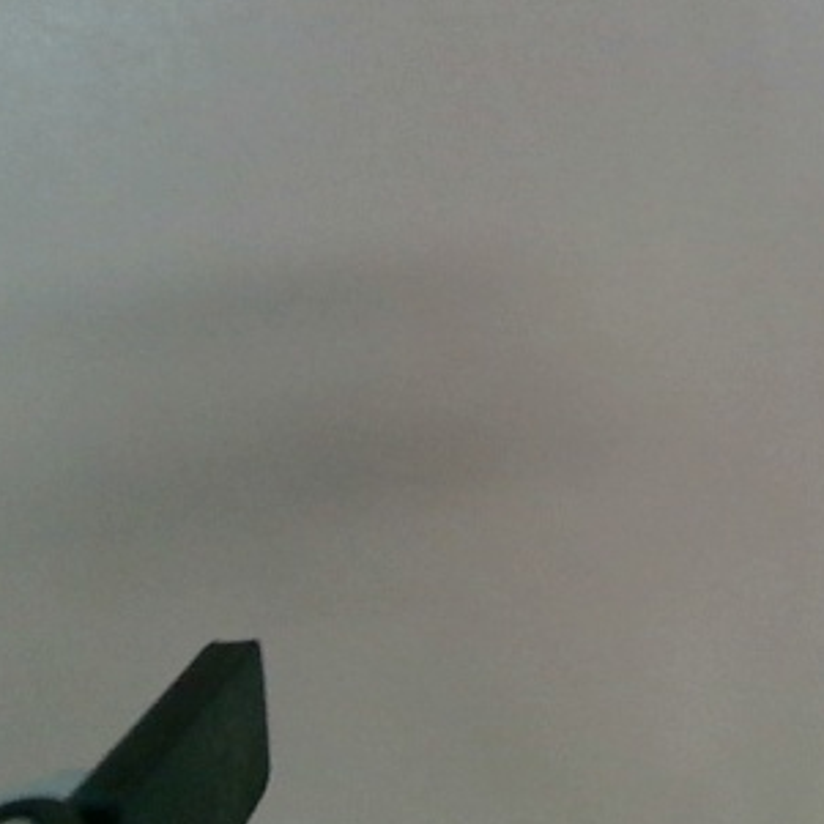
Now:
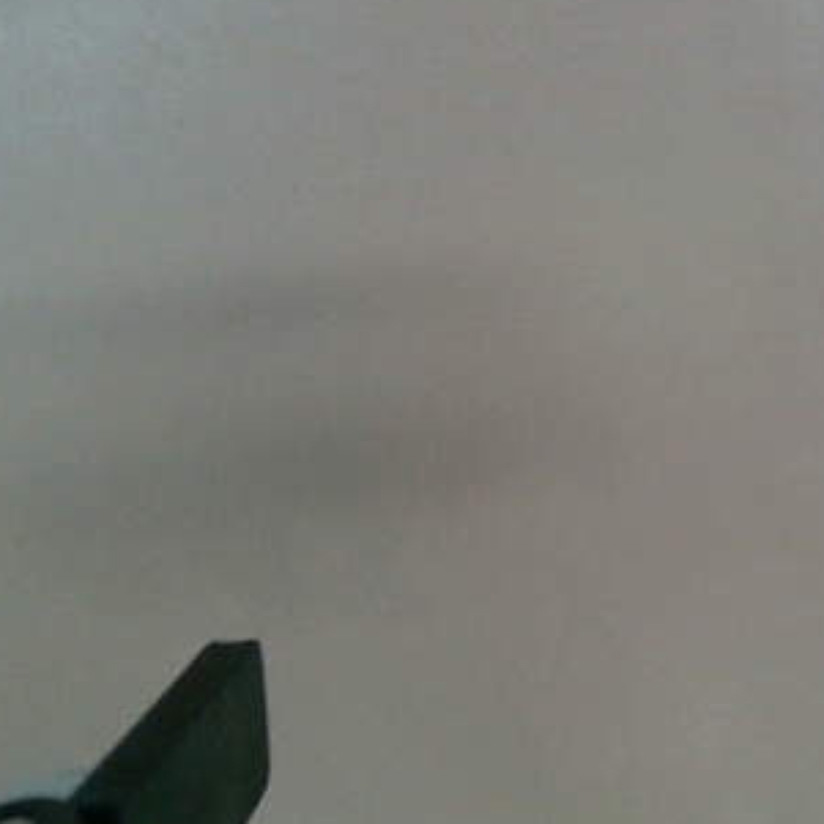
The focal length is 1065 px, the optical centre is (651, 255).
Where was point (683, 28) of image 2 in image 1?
[651, 12]
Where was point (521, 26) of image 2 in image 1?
[487, 13]
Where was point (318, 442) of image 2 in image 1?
[296, 439]
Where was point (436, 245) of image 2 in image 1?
[408, 238]
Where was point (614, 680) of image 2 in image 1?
[601, 672]
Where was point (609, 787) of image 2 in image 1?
[599, 779]
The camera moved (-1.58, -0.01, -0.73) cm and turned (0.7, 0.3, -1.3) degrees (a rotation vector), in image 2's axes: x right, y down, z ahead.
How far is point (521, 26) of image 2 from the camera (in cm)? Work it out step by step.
In image 1: (487, 13)
Lens distortion: small
Corrected for the turn = (487, 13) rotated by (-0.7, -0.3, 1.3) degrees = (487, 23)
Parallax in x = 487 - 521 = -34 px
Pixels from centre = 487 - 651 = -164 px
Depth = (focal length * move right - pixels from centre * move ahead) / parallax = (1065 * (-1.58) - (-164) * (-0.73)) / (-34) = (-1682.7 - 119.72) / (-34) = -1802.42 / (-34) = 53.0 cm
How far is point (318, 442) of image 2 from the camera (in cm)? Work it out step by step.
In image 1: (296, 439)
Lens distortion: small
Corrected for the turn = (296, 439) rotated by (-0.7, -0.3, 1.3) degrees = (285, 445)
Parallax in x = 285 - 318 = -33 px
Pixels from centre = 285 - 651 = -366 px
Depth = (focal length * move right - pixels from centre * move ahead) / parallax = (1065 * (-1.58) - (-366) * (-0.73)) / (-33) = (-1682.7 - 267.18) / (-33) = -1949.88 / (-33) = 59.1 cm
